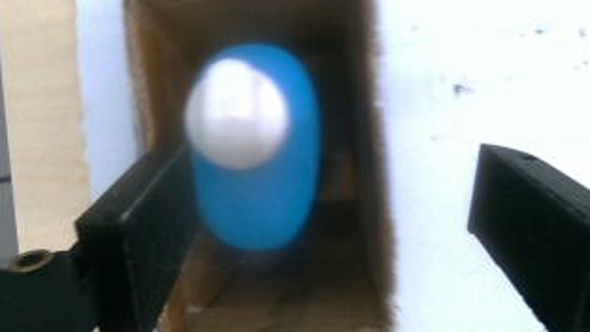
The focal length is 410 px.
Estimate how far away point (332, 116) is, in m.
0.317
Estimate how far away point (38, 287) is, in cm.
6.1
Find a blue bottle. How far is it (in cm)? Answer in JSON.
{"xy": [259, 149], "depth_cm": 13.1}
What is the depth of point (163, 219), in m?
0.085
